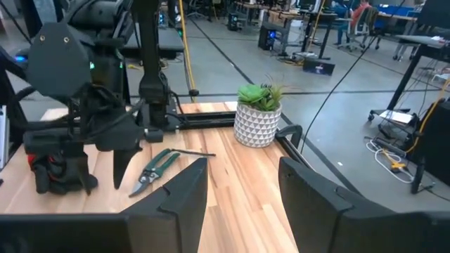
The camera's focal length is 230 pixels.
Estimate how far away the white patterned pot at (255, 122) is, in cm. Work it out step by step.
True size ≈ 12.6 cm
Opposite edges: (234, 124), (276, 126)
Apparent size = √((276 - 234)² + (126 - 124)²) = 42 px
Depth = focal length · true size / apparent size = 230 · 12.6 / 42 = 69.0 cm
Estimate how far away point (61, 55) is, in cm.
23.8
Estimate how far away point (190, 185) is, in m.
0.073
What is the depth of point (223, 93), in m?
3.200
